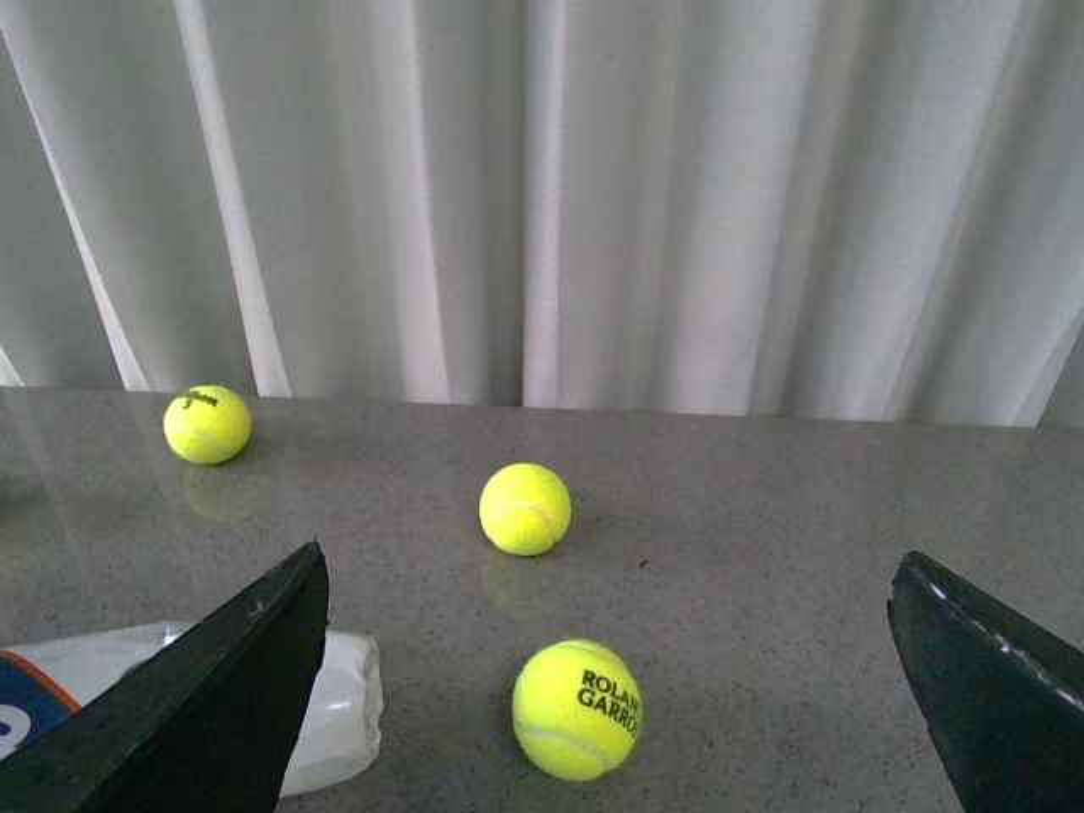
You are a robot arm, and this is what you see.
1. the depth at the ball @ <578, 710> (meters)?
0.333
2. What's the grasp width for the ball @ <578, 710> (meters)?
0.067
